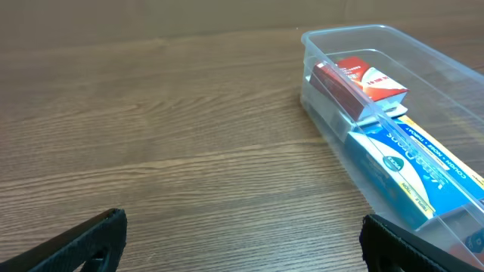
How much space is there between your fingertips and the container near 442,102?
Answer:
0.306 m
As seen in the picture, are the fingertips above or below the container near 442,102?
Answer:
below
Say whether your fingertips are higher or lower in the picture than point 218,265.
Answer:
higher
